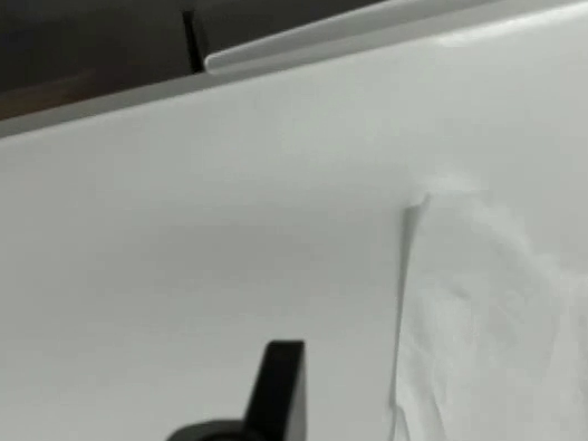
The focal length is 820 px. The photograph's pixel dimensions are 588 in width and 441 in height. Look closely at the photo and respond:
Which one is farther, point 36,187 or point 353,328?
point 353,328

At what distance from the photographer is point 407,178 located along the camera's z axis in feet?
1.22

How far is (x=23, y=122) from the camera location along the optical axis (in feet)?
1.18

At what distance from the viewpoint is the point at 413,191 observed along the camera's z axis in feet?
1.23

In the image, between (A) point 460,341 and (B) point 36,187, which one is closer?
(B) point 36,187

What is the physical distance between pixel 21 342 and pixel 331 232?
0.14 meters

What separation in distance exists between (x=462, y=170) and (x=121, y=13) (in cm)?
96.1

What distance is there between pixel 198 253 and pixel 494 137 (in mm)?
144

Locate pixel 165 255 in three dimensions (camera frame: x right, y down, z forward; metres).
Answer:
(-0.056, 0.016, 0.367)

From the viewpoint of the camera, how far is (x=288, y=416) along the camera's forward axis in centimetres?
12.7

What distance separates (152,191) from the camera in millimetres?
358

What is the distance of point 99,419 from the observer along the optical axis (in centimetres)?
38.1

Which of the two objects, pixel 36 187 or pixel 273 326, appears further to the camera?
pixel 273 326

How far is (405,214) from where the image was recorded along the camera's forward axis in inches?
14.85

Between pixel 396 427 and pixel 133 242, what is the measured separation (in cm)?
15.3

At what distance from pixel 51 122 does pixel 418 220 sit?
0.537ft

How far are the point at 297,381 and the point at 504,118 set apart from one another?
0.26 meters

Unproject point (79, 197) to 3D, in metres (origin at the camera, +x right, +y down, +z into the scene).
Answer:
(-0.089, -0.009, 0.354)

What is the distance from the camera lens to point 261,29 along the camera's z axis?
0.40 m

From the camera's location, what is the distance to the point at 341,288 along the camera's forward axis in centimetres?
38.1

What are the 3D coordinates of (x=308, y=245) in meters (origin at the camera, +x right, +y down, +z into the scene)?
(0.007, 0.012, 0.375)
